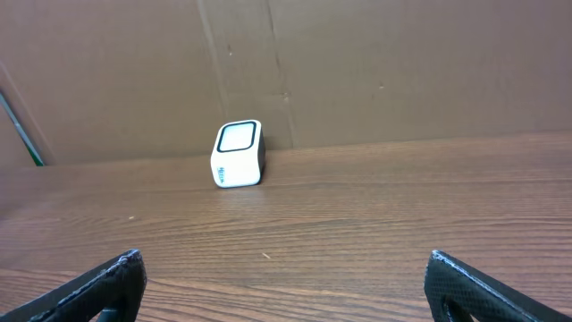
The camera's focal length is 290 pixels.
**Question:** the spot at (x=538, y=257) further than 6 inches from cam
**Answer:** Yes.

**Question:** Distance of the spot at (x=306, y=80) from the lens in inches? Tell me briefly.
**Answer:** The spot at (x=306, y=80) is at a depth of 23.4 inches.

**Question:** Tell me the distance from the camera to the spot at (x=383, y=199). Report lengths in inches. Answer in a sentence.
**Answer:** The spot at (x=383, y=199) appears at a camera distance of 17.0 inches.

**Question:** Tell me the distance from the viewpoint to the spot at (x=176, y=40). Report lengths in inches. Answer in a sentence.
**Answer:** The image puts the spot at (x=176, y=40) at a depth of 24.7 inches.

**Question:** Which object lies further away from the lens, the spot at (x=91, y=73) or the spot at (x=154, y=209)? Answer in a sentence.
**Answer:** Out of the spot at (x=91, y=73) and the spot at (x=154, y=209), the one further from the camera is the spot at (x=91, y=73).

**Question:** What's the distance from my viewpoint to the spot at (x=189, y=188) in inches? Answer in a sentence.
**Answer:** The spot at (x=189, y=188) has a depth from the camera of 22.8 inches.

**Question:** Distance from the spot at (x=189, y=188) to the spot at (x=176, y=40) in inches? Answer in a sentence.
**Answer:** A straight line from the spot at (x=176, y=40) to the spot at (x=189, y=188) would be 12.7 inches long.

